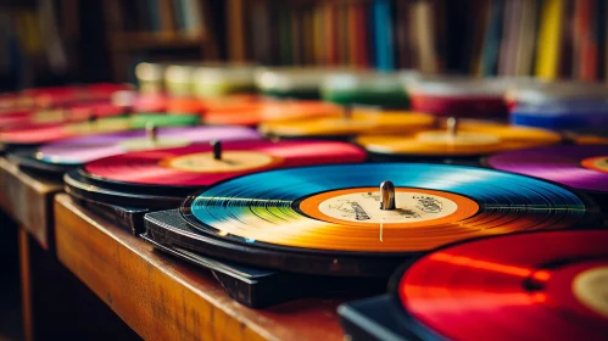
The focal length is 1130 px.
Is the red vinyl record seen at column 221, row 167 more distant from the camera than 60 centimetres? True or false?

true

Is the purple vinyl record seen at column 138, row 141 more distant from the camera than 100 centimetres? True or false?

true

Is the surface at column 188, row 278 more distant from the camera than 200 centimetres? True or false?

false

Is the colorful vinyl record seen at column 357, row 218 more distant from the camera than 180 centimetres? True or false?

false

